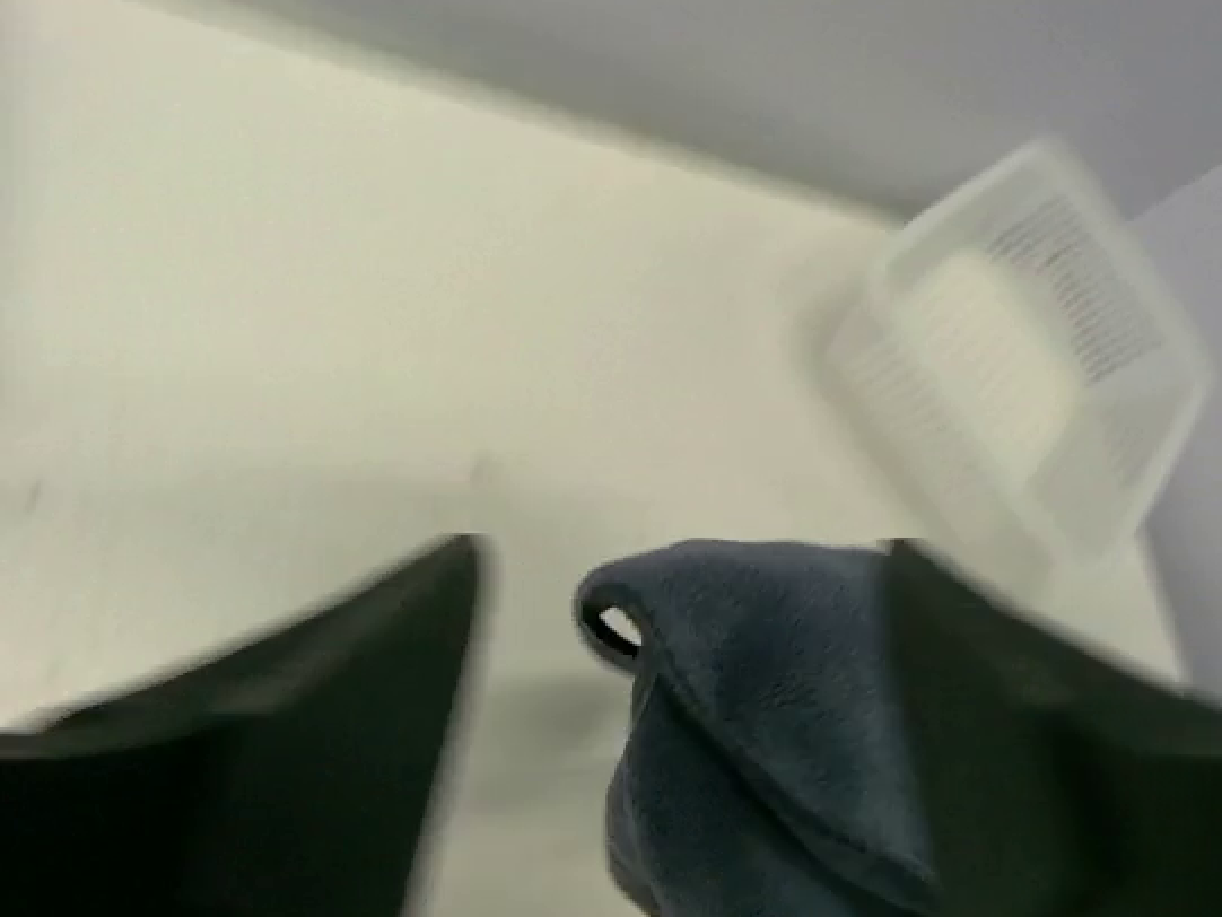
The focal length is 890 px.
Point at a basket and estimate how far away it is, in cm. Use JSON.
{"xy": [1026, 369], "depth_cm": 77.6}
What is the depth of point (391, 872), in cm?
10.1
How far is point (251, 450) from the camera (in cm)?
39.9
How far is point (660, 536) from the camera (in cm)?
52.3
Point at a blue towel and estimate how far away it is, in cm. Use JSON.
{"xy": [764, 821], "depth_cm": 16.6}
